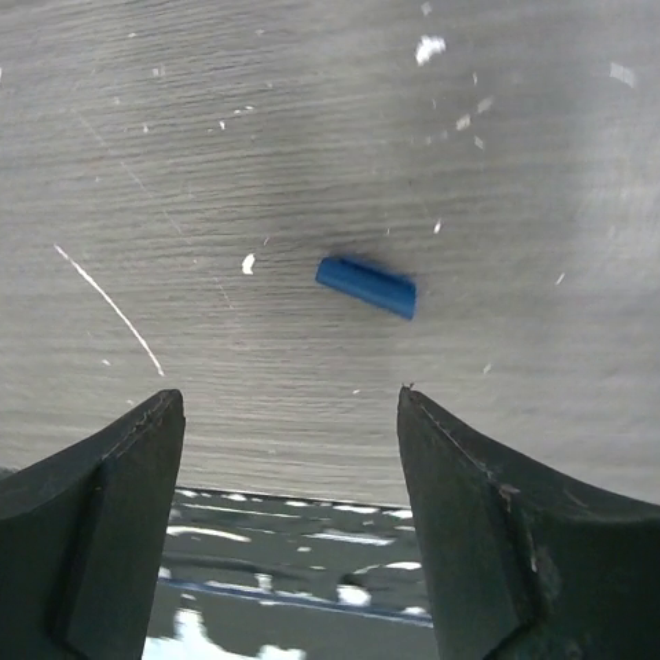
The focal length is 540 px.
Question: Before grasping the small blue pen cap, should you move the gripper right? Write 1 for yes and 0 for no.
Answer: 1

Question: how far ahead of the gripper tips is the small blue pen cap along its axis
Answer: 2.9 in.

